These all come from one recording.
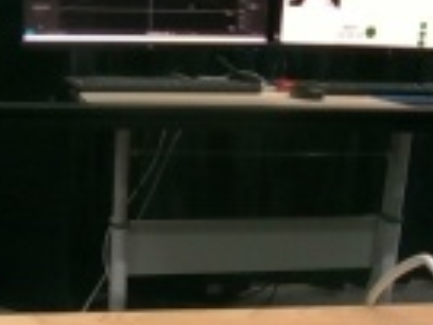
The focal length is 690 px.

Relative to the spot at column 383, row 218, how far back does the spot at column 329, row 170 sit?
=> 0.31 meters.
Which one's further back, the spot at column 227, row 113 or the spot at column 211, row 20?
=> The spot at column 211, row 20.
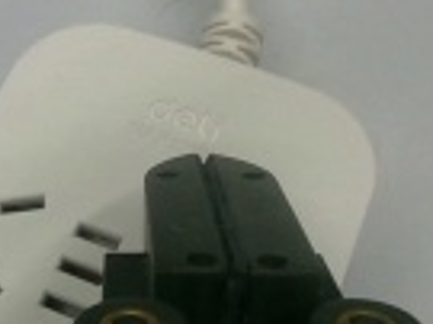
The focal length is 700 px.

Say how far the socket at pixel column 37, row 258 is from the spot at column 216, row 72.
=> 0.05 meters.
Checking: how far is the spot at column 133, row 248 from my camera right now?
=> 0.11 meters.
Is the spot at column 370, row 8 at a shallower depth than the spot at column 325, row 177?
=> No.
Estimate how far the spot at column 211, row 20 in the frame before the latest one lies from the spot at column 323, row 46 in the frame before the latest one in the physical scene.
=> 0.30 meters.
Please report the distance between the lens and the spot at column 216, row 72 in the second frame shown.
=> 0.12 meters.
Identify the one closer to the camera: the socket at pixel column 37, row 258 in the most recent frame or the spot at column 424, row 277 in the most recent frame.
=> The socket at pixel column 37, row 258 in the most recent frame.
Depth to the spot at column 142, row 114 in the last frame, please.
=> 0.12 meters.
